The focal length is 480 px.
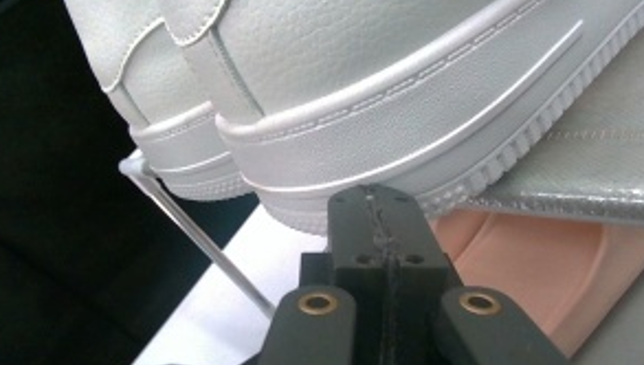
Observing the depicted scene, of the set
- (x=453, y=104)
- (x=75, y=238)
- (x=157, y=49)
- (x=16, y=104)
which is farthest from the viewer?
(x=75, y=238)

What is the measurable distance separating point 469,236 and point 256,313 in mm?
210

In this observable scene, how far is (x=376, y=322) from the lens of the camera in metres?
0.081

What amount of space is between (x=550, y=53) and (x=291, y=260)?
0.394m

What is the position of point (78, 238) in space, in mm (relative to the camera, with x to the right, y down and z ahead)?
(-584, 135, 1144)

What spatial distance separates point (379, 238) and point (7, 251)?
1.202 meters

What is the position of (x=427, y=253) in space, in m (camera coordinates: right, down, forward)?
(0.018, 0.012, 0.082)

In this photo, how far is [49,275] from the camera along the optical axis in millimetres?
1110

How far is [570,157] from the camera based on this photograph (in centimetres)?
10.4

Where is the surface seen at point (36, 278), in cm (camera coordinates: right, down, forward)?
(-65.6, 22.0, 109.1)

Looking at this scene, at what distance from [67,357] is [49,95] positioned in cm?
62.2

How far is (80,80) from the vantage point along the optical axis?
1.097m

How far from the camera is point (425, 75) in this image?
0.314 feet

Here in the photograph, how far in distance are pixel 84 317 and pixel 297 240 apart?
925 millimetres

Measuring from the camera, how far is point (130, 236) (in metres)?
1.230

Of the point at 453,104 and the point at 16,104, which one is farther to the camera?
the point at 16,104

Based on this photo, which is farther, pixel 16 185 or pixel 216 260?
pixel 16 185

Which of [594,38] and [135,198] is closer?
[594,38]

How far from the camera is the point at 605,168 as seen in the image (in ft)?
0.363

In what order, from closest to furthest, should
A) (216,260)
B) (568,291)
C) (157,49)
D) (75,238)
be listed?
(157,49), (568,291), (216,260), (75,238)

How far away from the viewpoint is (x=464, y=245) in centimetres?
34.0

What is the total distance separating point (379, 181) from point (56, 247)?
3.913 feet

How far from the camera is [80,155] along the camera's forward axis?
3.693 ft
